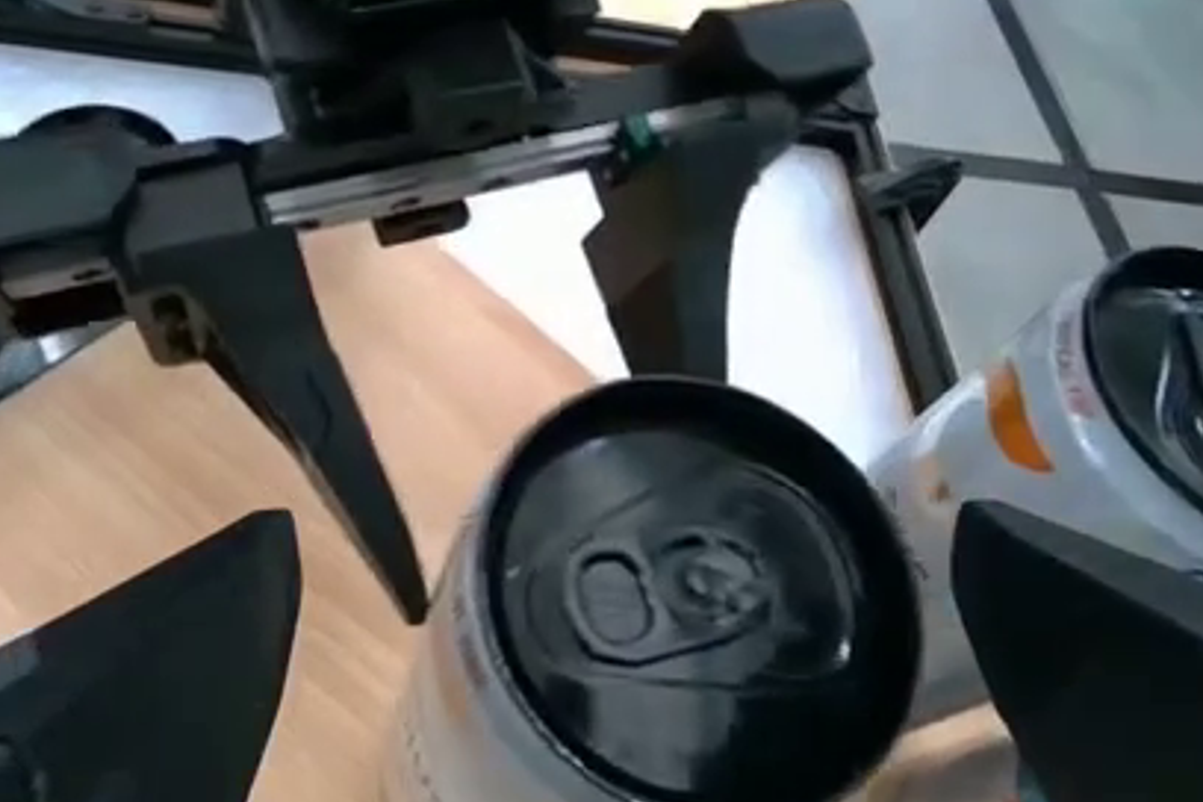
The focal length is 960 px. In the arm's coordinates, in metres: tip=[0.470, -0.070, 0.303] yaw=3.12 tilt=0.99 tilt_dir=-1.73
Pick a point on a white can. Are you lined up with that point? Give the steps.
White can: pixel (661, 647)
Going straight down, the gripper lands at: (622, 566)
Gap right in the image ≈ 0.004 m
Gap up in the image ≈ -0.009 m
Image right, in the arm's axes = (cos(yaw), sin(yaw)) = (cos(3.12), sin(3.12)) = (-1.000, 0.022)
Image up, in the arm's axes = (-sin(yaw), cos(yaw)) = (-0.022, -1.000)
Move = gap right × image right + gap up × image up = 0.004 × (-1.000, 0.022) + (-0.009) × (-0.022, -1.000) = (-0.004, 0.009) m
New position = tip + move = (0.470, -0.070) + (-0.004, 0.009) = (0.466, -0.061) m
Length of the move = √((-0.004)² + 0.009²) = 0.010 m
Lined up (within 0.02 m)? 0.010 < 0.02, so yes
